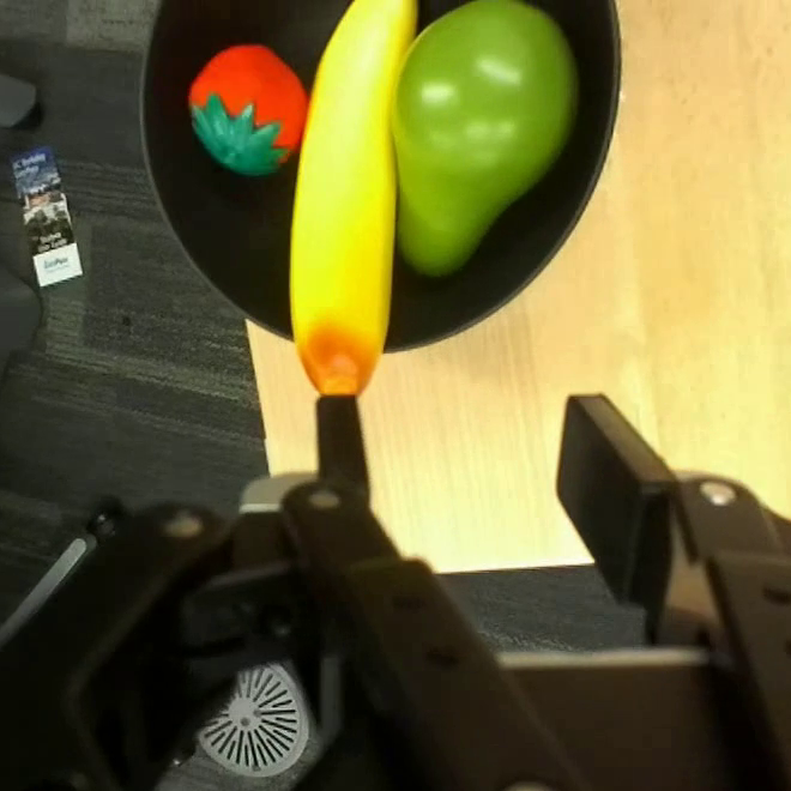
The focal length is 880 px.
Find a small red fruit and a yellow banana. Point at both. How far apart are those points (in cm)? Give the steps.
Small red fruit: pixel (255, 95), depth ~ 33.5 cm
Yellow banana: pixel (343, 216), depth ~ 29.8 cm
Gap across the image ~ 6.4 cm
Depth gap = 33.5 - 29.8 = 3.7 cm
Straight-line distance = sqrt(gap across the image**2 + depth gap**2) = sqrt(6.4**2 + 3.7**2) = 7.4 cm
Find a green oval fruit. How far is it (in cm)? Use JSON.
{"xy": [482, 107], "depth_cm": 29.0}
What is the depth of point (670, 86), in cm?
32.6
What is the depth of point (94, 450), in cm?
146.6
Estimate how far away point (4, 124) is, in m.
1.324
